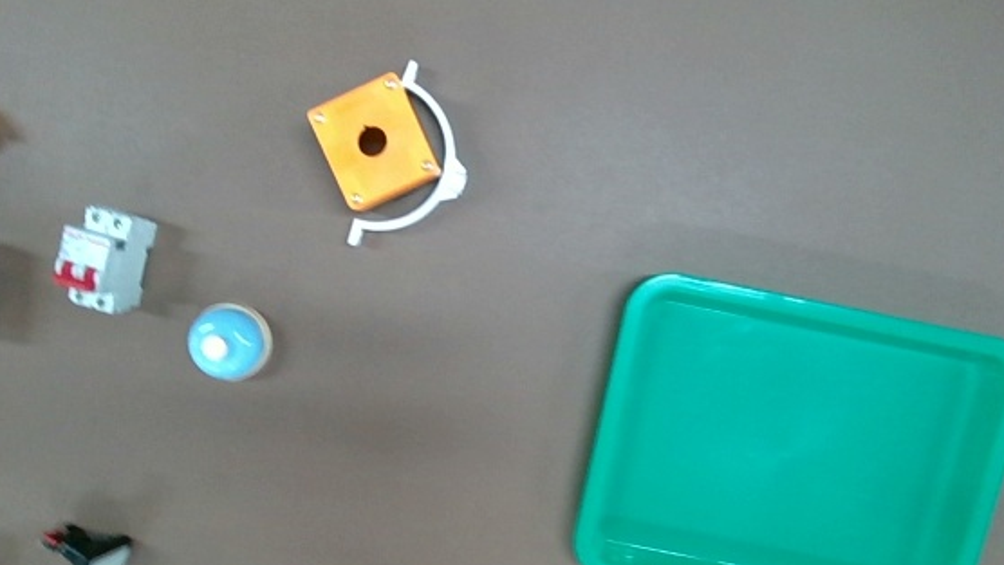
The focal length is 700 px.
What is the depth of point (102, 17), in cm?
56.0
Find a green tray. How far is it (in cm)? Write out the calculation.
Pixel: (800, 453)
Opposite edges: (600, 418), (995, 498)
Span in pixels = √((995 − 600)² + (498 − 418)²) = 403 px
Actual span ≈ 32.9 cm
Distance from the camera = focal length × actual span / span in pixels = 700 × 32.9 / 403 = 57.1 cm
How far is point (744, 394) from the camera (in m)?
0.587
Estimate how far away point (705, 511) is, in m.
0.601
